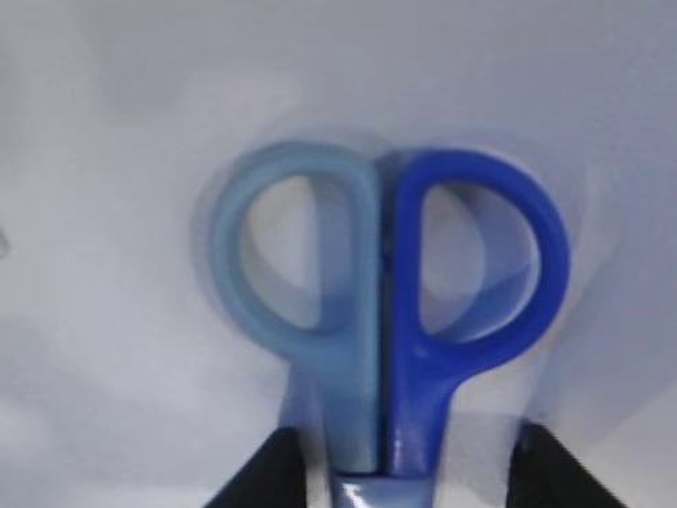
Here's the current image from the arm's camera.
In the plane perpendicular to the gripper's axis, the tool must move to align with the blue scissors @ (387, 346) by 3 mm to the left and 24 mm up.
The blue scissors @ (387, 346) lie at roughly 105 mm from the camera.
